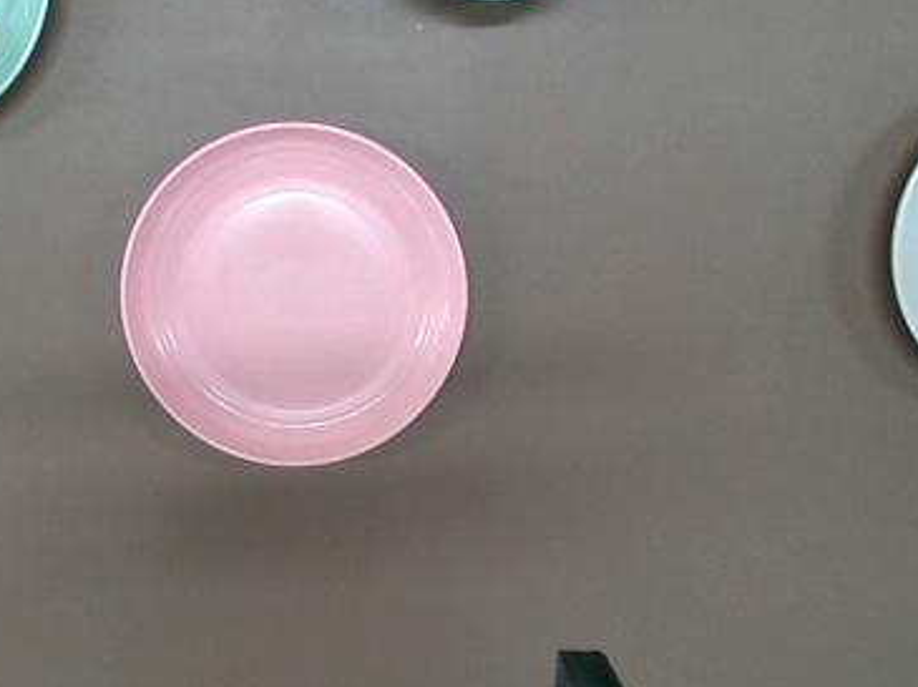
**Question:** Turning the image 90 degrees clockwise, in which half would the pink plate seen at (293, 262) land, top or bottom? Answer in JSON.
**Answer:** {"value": "top"}

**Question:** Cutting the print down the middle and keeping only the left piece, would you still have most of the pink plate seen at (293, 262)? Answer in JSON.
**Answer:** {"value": "yes"}

